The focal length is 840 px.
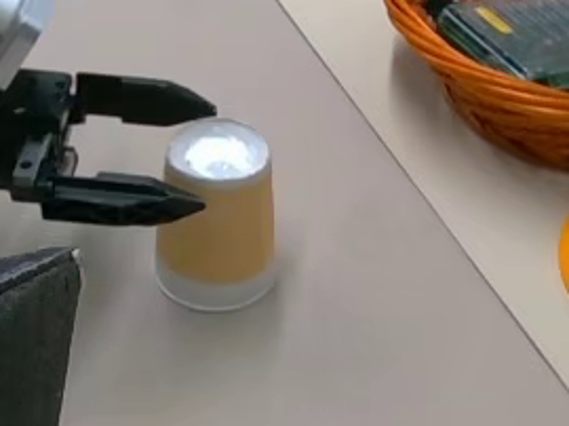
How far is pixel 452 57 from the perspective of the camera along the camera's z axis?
527mm

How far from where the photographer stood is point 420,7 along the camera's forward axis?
0.655 meters

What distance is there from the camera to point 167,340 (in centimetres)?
43.2

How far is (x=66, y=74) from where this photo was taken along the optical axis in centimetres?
40.5

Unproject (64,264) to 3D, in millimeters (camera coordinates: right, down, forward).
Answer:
(-25, 6, 96)

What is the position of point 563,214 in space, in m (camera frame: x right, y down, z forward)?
(0.179, 0.001, 0.533)

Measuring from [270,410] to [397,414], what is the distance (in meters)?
0.063

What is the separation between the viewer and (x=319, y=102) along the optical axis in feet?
2.002

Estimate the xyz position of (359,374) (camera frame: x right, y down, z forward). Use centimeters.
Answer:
(3.9, 8.3, 42.8)

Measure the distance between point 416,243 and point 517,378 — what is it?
0.351 feet

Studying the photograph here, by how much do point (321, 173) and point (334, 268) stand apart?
0.283ft

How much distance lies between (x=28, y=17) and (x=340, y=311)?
22.3cm

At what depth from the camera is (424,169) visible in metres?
0.559

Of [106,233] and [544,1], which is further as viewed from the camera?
[544,1]

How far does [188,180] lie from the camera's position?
0.405 m

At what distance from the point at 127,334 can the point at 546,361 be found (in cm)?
22.3

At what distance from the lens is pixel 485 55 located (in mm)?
588

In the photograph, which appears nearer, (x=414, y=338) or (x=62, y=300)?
(x=62, y=300)

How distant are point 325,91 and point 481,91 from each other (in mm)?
141

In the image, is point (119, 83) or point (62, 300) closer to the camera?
point (62, 300)

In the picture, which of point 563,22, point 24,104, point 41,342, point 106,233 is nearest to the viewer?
point 41,342

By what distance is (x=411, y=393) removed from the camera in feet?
1.383

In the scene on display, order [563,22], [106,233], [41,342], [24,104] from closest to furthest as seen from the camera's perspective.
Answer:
[41,342] < [24,104] < [106,233] < [563,22]
